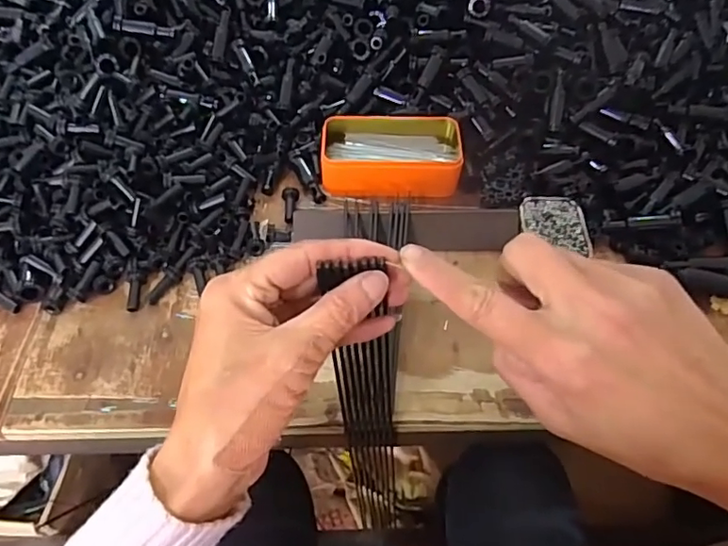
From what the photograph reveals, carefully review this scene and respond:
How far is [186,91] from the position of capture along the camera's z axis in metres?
0.596

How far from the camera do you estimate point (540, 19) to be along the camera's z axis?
2.076 ft

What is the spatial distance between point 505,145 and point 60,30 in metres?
0.505

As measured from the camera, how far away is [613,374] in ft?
0.740

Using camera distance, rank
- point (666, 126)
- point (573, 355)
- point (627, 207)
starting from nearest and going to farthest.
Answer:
point (573, 355)
point (627, 207)
point (666, 126)

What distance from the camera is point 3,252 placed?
1.671ft

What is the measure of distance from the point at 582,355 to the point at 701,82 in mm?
594

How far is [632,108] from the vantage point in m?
0.629

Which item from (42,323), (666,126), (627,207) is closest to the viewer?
(42,323)

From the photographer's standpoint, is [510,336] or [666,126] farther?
[666,126]

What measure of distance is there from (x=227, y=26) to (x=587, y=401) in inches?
22.42

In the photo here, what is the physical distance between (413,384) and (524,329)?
0.248 metres

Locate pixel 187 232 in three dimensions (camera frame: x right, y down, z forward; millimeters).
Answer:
(-169, -40, 532)

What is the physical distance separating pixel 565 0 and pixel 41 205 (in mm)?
593

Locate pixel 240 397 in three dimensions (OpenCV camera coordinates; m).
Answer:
(-0.053, 0.053, 0.242)

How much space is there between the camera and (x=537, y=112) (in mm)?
617

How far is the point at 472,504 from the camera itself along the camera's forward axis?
0.506 metres

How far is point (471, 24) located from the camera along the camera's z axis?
0.618m

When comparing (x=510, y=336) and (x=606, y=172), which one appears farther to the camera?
(x=606, y=172)

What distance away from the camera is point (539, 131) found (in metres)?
0.592

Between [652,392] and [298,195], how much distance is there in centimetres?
41.7

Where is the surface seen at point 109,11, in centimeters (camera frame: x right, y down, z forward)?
(-28.3, -29.2, 60.2)

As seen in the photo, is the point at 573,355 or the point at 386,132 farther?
the point at 386,132
